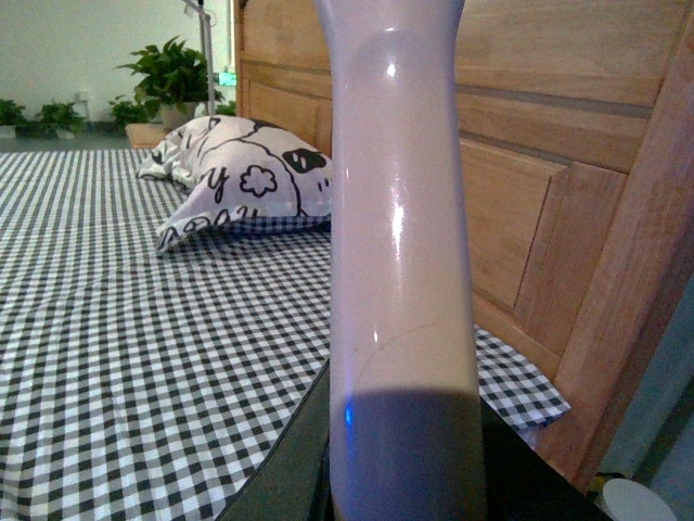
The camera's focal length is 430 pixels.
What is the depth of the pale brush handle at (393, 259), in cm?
7.5
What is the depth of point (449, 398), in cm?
6.6
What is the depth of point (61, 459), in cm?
37.8
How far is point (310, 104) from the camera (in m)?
1.031
